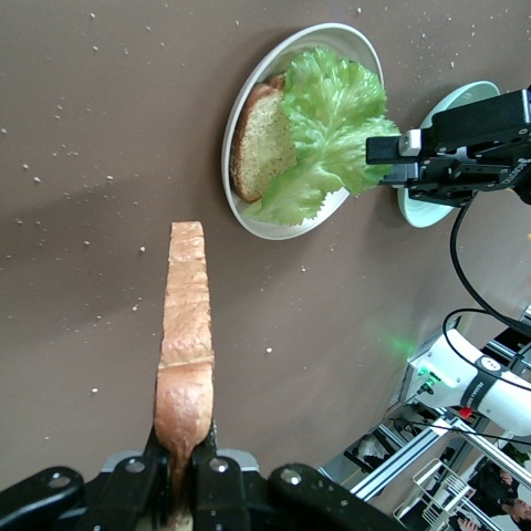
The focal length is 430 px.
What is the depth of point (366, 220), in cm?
57.0
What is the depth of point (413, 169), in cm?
38.4
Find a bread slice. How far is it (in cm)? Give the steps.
Location: (263, 152)
Opposite edges: (251, 91), (267, 187)
Apparent size = sqrt((267 - 251)**2 + (187 - 91)**2) = 97 px
Actual size ~ 8.6 cm
Depth = focal length * actual size / apparent size = 430 * 8.6 / 97 = 38.1 cm
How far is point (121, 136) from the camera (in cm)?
31.5
